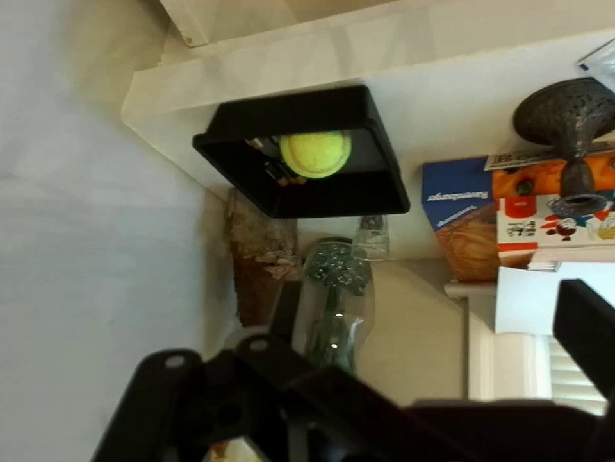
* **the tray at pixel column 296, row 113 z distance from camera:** 0.381 metres.
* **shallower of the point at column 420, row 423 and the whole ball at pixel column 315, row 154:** The point at column 420, row 423.
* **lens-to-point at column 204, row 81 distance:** 0.442 metres.
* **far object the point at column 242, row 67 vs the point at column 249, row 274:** The point at column 249, row 274.
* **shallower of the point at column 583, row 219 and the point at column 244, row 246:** The point at column 583, row 219.
